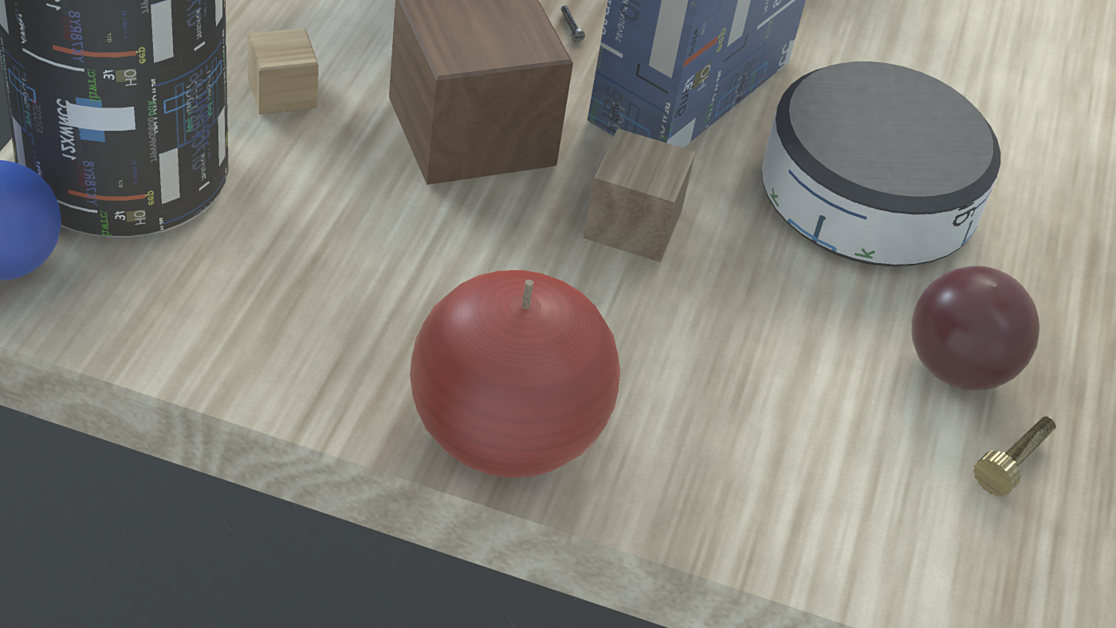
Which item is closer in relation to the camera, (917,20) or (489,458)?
(489,458)

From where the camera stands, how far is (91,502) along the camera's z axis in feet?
4.79

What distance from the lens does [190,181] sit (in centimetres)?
60.3

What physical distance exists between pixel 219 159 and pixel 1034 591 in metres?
0.31

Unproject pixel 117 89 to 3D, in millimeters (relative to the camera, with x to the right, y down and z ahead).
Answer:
(-140, -72, 559)

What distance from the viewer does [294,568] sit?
144.0cm

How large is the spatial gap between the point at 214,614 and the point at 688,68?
2.911 feet

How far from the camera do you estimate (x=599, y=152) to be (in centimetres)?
67.3

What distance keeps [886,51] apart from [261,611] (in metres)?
0.84

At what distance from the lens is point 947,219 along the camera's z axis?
2.071 ft

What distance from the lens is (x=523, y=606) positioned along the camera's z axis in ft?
4.73

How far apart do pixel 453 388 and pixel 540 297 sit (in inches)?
1.52

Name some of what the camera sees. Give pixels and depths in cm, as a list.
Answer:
- bolt [1004,465]: 56.8 cm
- cube [638,194]: 61.7 cm

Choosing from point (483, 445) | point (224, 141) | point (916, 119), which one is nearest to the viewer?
point (483, 445)

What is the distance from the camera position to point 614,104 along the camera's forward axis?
67.0 centimetres

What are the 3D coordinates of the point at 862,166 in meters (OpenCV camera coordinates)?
(0.110, -0.053, 0.632)

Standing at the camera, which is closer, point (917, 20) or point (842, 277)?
point (842, 277)

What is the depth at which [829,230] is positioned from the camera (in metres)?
0.64
